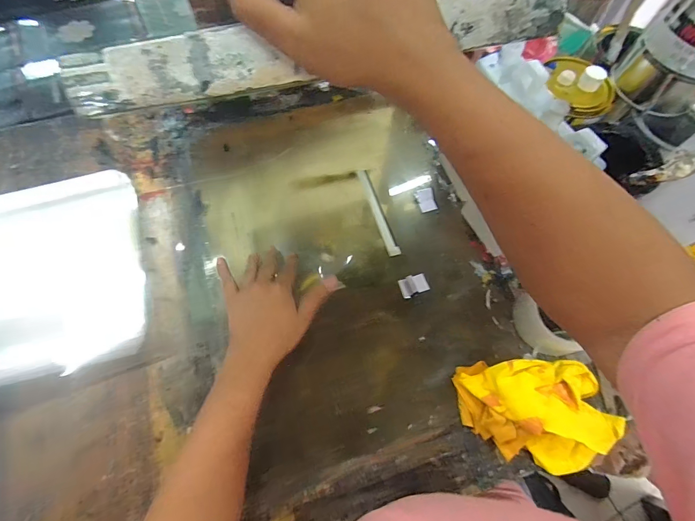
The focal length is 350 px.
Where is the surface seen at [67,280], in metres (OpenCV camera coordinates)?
(-0.391, 0.027, 0.484)

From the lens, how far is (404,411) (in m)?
0.546

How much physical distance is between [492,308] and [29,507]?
0.617 m

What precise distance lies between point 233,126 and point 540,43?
0.525m

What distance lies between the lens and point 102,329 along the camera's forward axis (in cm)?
47.3

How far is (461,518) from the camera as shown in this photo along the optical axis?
0.309m

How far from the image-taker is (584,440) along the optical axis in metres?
0.419

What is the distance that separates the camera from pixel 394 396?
0.556m

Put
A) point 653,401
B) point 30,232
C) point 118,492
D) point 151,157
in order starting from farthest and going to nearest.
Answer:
point 151,157 → point 30,232 → point 118,492 → point 653,401

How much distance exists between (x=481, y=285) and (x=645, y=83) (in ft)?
1.059

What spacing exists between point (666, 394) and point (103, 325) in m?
0.586

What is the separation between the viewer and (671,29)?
1.266 feet

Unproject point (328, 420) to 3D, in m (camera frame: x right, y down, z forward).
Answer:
(-0.030, 0.256, 0.554)

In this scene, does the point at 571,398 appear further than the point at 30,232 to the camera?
No

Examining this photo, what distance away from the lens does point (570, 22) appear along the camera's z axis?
56.2 cm

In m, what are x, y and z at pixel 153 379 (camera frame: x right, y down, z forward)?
(-0.253, 0.155, 0.451)

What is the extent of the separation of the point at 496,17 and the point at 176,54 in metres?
0.227

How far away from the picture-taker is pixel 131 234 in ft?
1.713

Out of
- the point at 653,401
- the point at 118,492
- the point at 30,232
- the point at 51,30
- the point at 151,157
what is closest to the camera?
the point at 653,401

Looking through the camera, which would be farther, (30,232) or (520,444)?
(30,232)

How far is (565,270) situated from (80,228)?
0.608m

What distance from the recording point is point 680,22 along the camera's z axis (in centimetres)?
37.7

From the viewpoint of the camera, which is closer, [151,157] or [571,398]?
[571,398]
